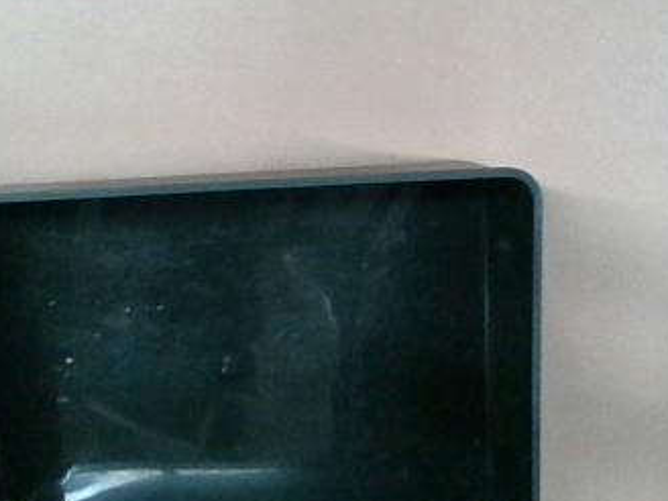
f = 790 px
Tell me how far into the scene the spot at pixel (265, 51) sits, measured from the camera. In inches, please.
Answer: 16.5 inches
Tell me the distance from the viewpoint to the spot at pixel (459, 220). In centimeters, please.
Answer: 42.8 centimeters
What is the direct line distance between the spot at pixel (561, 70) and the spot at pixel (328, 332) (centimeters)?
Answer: 18.9 centimeters
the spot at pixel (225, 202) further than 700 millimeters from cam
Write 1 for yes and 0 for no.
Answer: 0
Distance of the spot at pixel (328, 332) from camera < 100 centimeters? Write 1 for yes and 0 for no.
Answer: 1
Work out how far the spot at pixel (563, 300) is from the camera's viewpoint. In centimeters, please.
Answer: 44.1 centimeters
